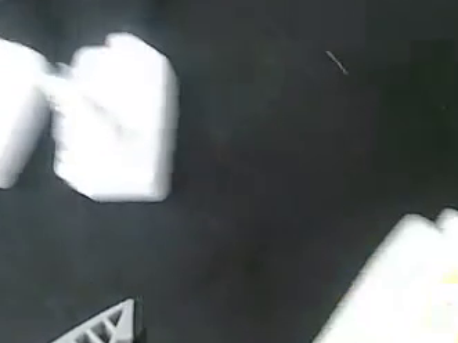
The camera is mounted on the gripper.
> Using pixel coordinates with the origin at the top-left corner, does the white plug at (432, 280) have a smaller x value than the corded white block at (115, 96)?
no
> If this photo were rotated a quarter turn counterclockwise, would the white plug end up below or above the corded white block at (115, 96)?
above
> Rotate this image 180 degrees: would the white plug then appear lower than the corded white block at (115, 96)?
no
> Suppose the image is a map with north at the top. Is the corded white block at (115, 96) north of the white plug?
yes
